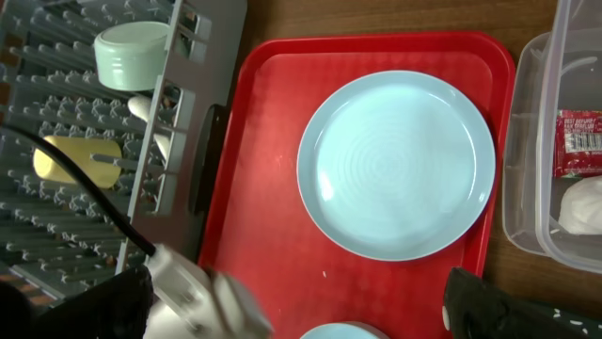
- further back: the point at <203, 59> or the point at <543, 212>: the point at <203, 59>
